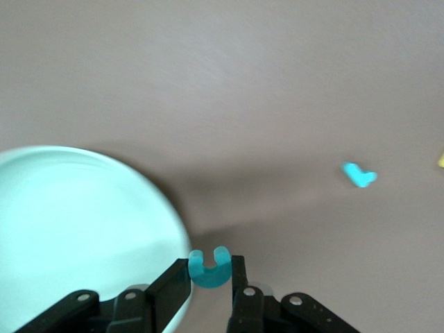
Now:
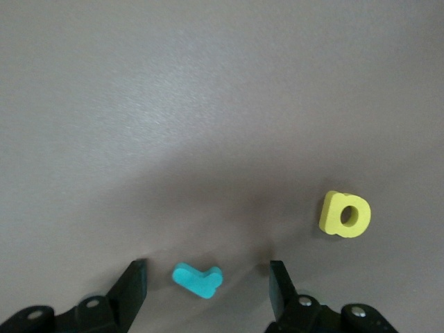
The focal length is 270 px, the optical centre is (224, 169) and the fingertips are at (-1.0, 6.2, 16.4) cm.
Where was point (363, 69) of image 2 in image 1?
out of view
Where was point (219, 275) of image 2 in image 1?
[374, 174]
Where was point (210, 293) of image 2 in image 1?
[364, 184]
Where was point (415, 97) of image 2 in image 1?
out of view
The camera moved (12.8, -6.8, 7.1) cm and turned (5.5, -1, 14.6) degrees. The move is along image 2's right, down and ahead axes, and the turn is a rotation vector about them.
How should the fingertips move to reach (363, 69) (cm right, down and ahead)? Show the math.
In image 1: out of view, so can't triangulate
Depth ≈ 14.9 cm
Right of the camera ≈ 7.8 cm
Down from the camera ≈ -5.6 cm
Offset = (right, down, depth) − fingertips = (7.8, -5.6, 14.9) − (-1.0, 6.2, 16.4) = (8.8, -11.8, -1.5) cm
Between the fingers? no
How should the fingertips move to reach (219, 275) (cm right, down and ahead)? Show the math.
In image 1: (374, 174)
Lens distortion: small
Corrected for the turn = (374, 174) rotated by (-5.5, 1, -14.6) degrees = (380, 161)
Disparity in x = 380 − 219 = 161 px
Pixels from centre = 380 − 224 = 156 px
Depth = (focal length × move right − pixels from centre × move ahead) / disparity = (270 × 12.8 − 156 × 7.1) / 161 = (3456 − 1107.6) / 161 = 2348.4 / 161 = 14.6 cm
Right of the camera = (x − centre x) × depth / focal length = (219 − 224) × 14.6 / 270 = -0.3 cm
Down from the camera = (y − centre y) × depth / focal length = (275 − 169) × 14.6 / 270 = 5.7 cm
Offset = (right, down, depth) − fingertips = (-0.3, 5.7, 14.6) − (-1.0, 6.2, 16.4) = (0.7, -0.5, -1.8) cm
Between the fingers? yes
